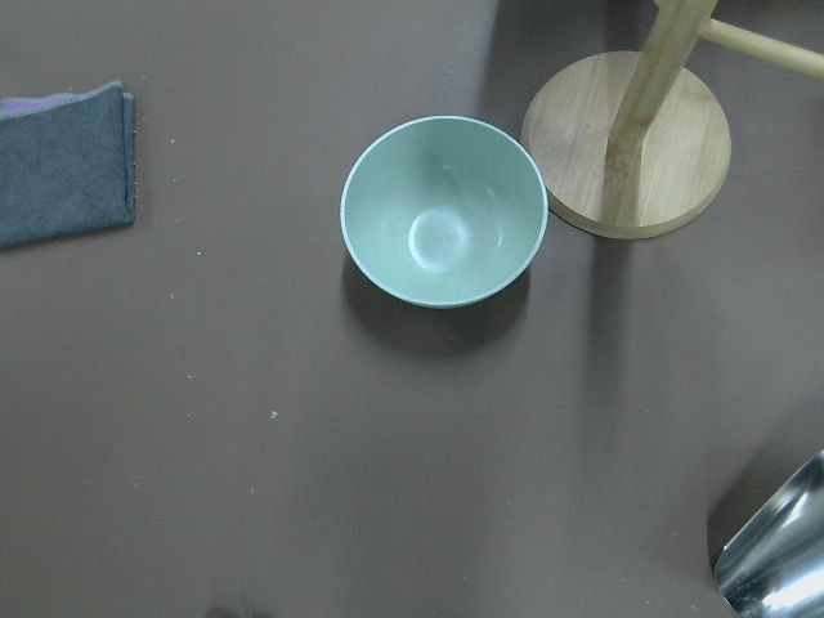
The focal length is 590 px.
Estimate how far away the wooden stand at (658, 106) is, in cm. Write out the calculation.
Physical size: about 12.6 cm
Opposite edges: (600, 54), (726, 168)
Size in pixels = sqrt((726 - 600)^2 + (168 - 54)^2) = 170 px
Depth = focal length * physical size / size in pixels = 590 * 12.6 / 170 = 43.7 cm
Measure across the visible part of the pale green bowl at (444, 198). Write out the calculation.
Physical size: about 13.2 cm
Opposite edges: (352, 257), (535, 165)
Size in pixels = sqrt((535 - 352)^2 + (257 - 165)^2) = 205 px
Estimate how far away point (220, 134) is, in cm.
47.5
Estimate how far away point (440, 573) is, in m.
0.38
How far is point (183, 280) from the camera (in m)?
0.45
